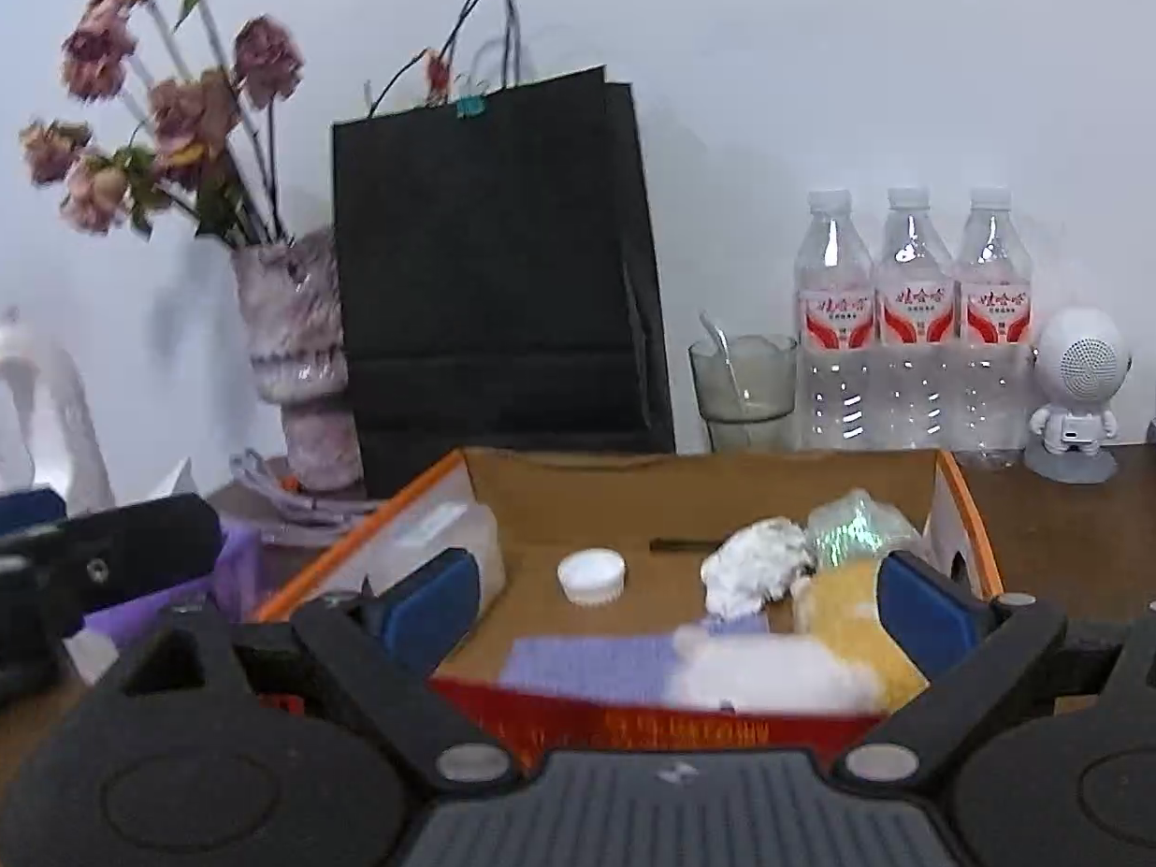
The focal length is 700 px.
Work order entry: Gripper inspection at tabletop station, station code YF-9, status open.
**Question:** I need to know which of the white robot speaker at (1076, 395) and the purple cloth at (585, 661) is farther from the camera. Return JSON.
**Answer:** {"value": "white robot speaker"}

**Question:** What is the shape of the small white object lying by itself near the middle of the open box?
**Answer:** Round, like a short cylinder

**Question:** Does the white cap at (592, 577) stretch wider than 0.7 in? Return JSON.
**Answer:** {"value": true}

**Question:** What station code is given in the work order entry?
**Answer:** The station code given in the work order entry is YF-9.

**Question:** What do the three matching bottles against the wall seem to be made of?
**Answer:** Clear plastic

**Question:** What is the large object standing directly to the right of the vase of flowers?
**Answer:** It is a black shopping bag with handles.

